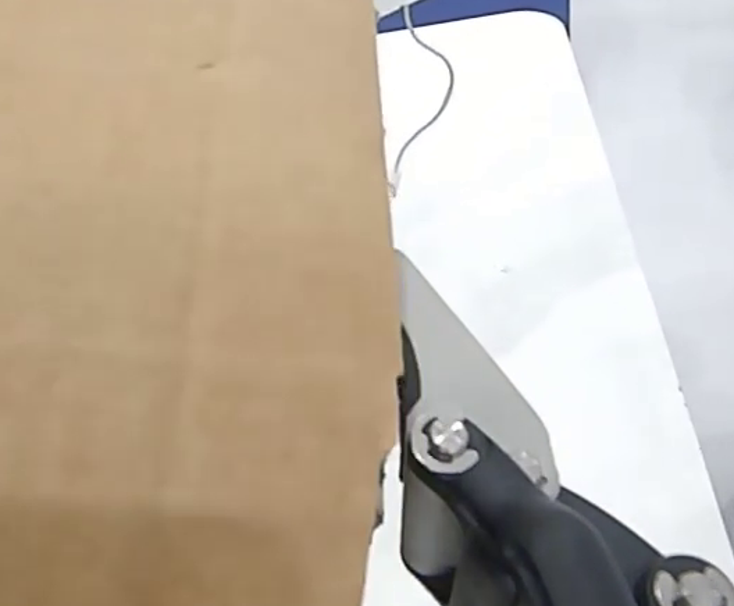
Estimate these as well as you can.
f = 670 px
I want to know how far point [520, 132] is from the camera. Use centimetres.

56.8 centimetres.

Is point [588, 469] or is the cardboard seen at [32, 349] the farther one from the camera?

Point [588, 469].

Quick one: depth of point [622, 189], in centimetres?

144.2 centimetres.

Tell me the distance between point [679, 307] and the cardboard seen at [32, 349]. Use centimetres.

131.6 centimetres.

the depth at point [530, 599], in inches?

2.9 inches.

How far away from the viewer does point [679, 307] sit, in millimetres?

1228 millimetres.

